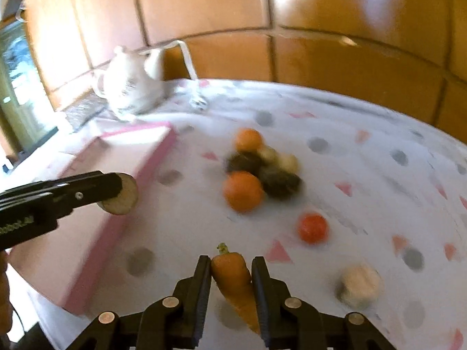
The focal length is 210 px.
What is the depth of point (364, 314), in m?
0.131
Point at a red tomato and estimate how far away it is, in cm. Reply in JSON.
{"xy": [312, 227], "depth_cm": 17.4}
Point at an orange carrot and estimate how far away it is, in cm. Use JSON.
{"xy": [234, 282], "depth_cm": 10.6}
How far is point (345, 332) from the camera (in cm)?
6.1
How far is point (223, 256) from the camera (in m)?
0.112
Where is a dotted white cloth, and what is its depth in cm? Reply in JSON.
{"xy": [391, 189], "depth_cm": 21.5}
